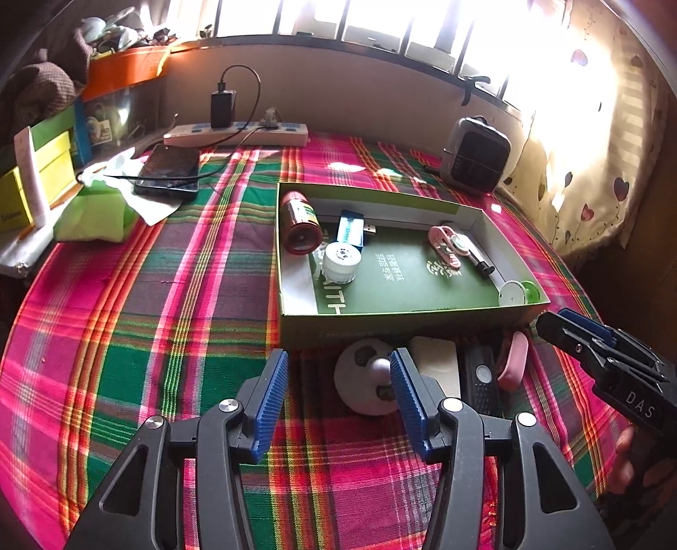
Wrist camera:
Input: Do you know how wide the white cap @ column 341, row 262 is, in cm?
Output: 2.5 cm
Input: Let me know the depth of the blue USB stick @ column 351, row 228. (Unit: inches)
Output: 8.6 in
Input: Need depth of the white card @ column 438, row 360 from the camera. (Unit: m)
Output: 0.144 m
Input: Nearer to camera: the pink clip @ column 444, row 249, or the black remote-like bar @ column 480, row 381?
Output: the black remote-like bar
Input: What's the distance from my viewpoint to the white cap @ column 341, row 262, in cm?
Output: 18.1 cm
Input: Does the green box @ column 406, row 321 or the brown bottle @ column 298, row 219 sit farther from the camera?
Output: the brown bottle
